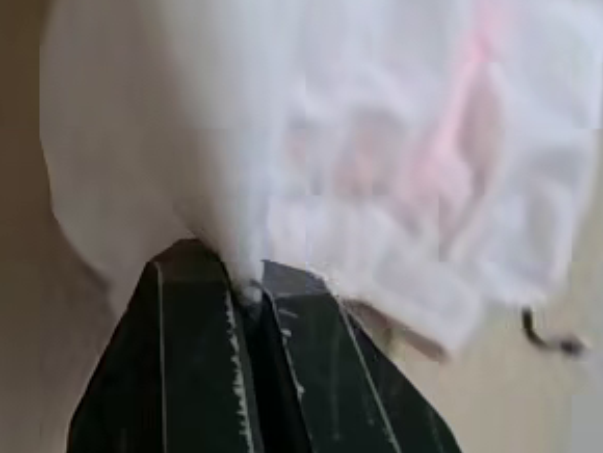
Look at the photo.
**Question:** Distance between the spot at pixel (281, 375) and the spot at pixel (190, 375) please
Use cm. Format: JSON
**Answer:** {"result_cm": 0.8}

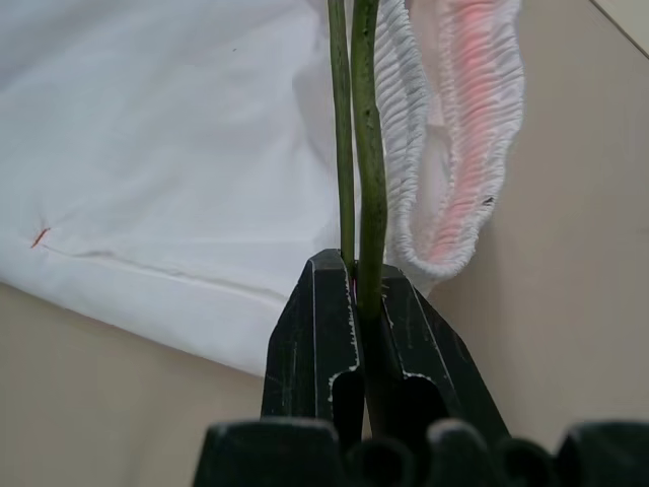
**Question:** Distance between the spot at pixel (368, 161) and the spot at pixel (159, 353) please
Use cm. Format: JSON
**Answer:** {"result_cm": 15.2}

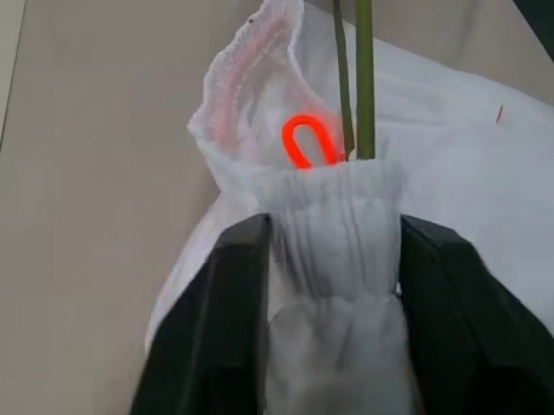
**Question:** Distance between the spot at pixel (216, 244) and the spot at pixel (304, 401) please
Use cm. Format: JSON
**Answer:** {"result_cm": 3.1}

